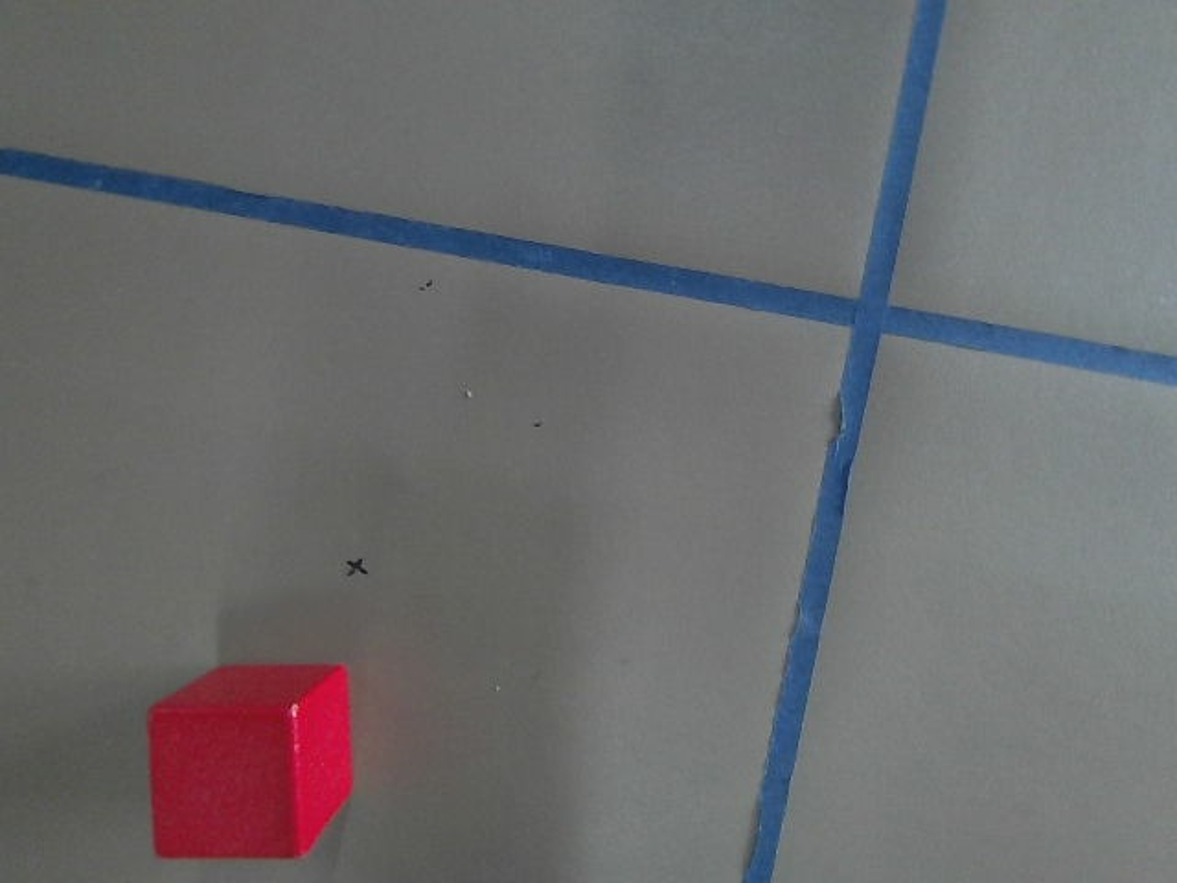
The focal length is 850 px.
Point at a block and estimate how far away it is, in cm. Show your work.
Pixel: (251, 744)
Edges: (152, 765), (350, 757)
Size in the image = √((350 - 152)² + (765 - 757)²) = 198 px
Physical size ≈ 6.6 cm
Distance = focal length × physical size / size in the image = 850 × 6.6 / 198 = 28.3 cm
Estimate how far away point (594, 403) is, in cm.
31.2
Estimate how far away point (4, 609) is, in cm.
32.4
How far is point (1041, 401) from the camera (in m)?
0.305
